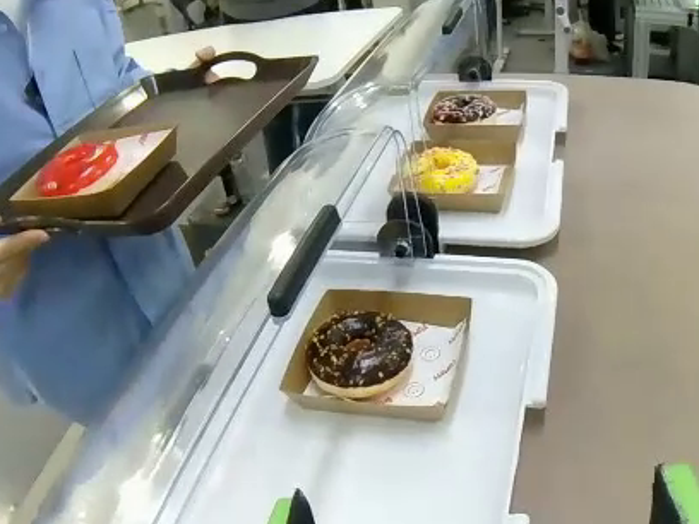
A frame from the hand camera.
Pixel (533, 163) sits 77.3cm from the camera.
The camera's distance to pixel (341, 291) comes out to 58.9cm.
Comparing pixel (79, 218) with pixel (672, 427), the nearer to the camera is pixel (672, 427).
Relative to the camera, pixel (564, 53) sits at a depth of 208.4cm.
The actual distance between pixel (672, 427) and pixel (533, 163) is close to 42.5cm.
From pixel (302, 451) to pixel (79, 218) it is 29.0cm.
